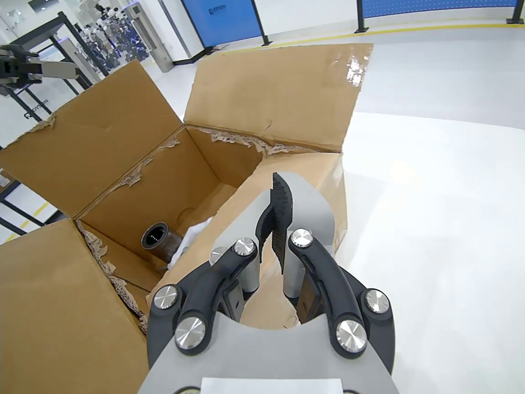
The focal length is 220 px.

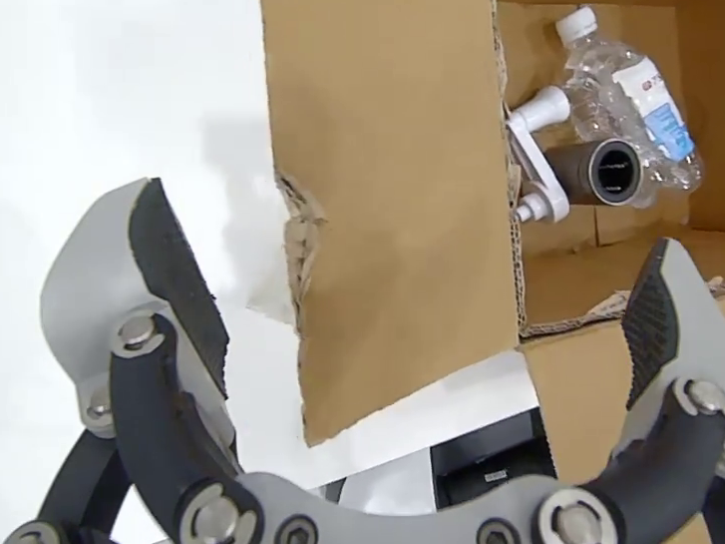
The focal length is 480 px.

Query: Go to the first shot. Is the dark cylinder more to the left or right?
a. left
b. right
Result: a
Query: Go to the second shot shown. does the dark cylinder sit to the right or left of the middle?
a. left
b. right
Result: b
